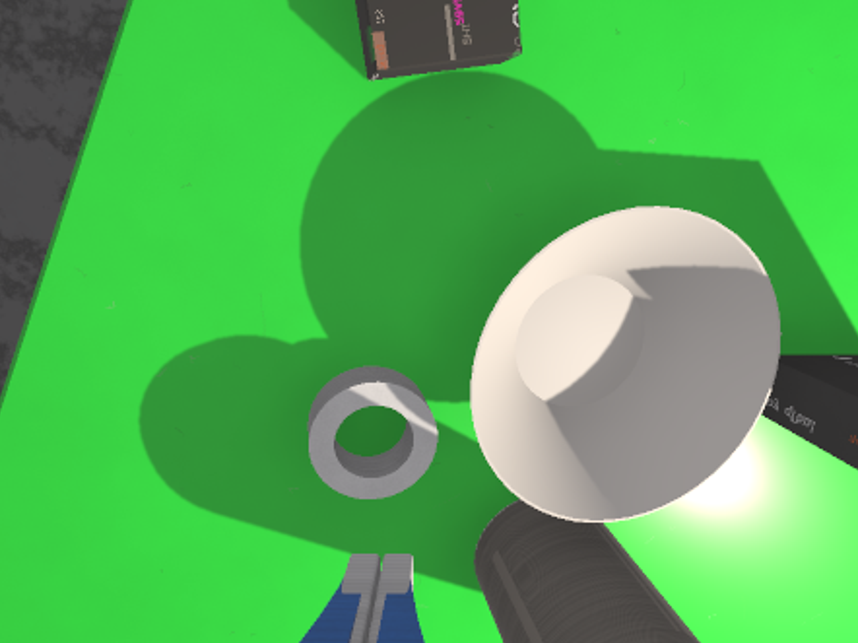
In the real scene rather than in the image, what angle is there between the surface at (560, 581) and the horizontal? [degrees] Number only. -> 90
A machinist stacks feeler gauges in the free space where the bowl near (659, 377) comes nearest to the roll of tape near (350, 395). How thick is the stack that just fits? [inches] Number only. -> 1.1
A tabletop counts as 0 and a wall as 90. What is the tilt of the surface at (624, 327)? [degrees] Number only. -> 0
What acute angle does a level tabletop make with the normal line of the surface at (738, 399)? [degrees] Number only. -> 34
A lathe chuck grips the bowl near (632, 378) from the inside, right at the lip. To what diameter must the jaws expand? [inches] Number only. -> 4.6
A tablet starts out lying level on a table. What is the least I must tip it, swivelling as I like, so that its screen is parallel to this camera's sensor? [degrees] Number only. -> 19
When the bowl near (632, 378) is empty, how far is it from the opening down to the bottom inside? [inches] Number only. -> 1.7
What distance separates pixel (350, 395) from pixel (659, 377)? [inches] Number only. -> 5.2
